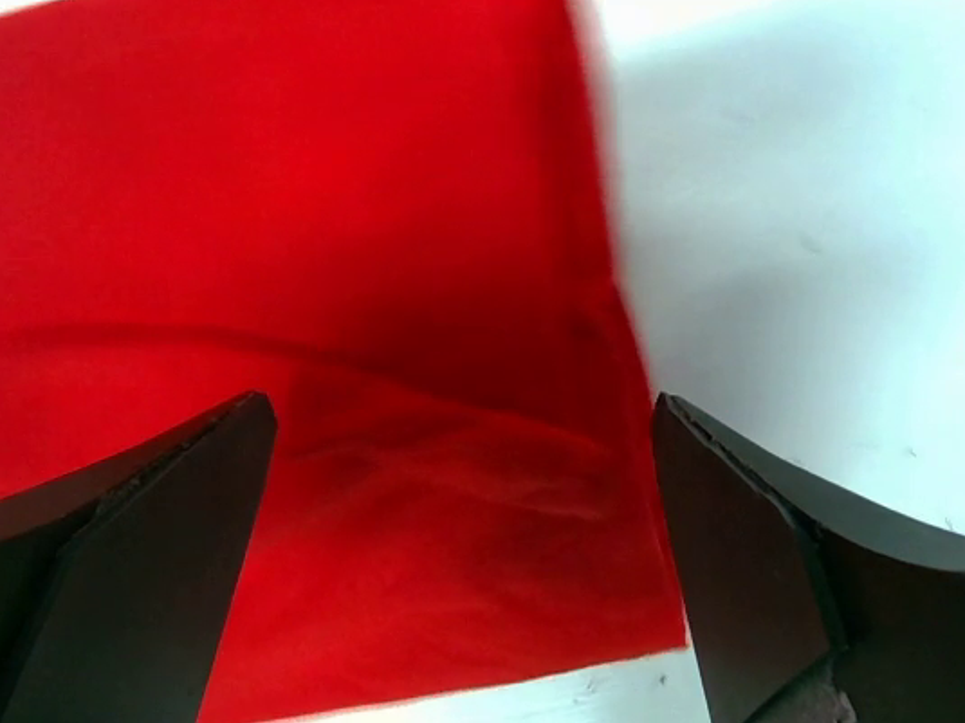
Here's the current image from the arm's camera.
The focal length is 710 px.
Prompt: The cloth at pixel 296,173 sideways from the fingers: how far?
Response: 0.038 m to the left.

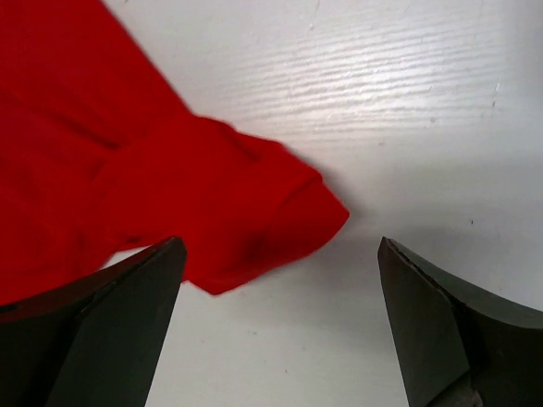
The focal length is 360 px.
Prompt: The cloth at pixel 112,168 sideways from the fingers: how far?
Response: 0.114 m to the left.

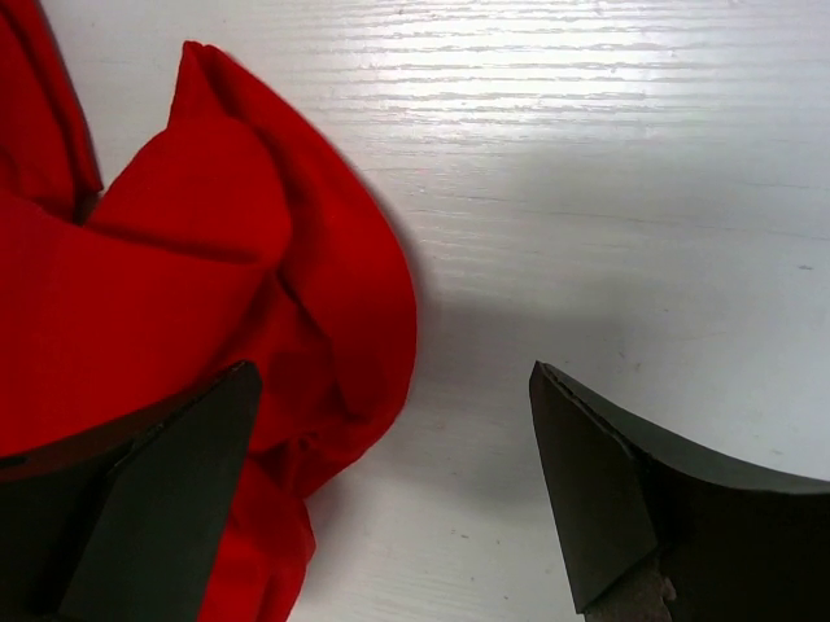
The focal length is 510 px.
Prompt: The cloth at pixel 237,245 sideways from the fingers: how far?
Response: 0.048 m to the left.

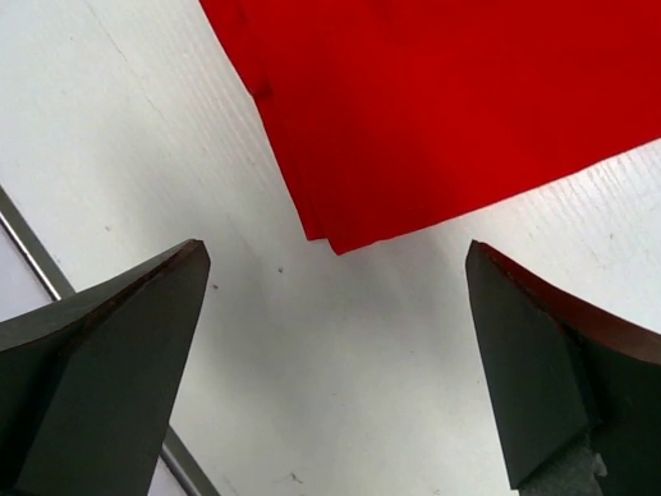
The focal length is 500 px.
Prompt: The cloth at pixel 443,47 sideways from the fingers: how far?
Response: 0.040 m to the right.

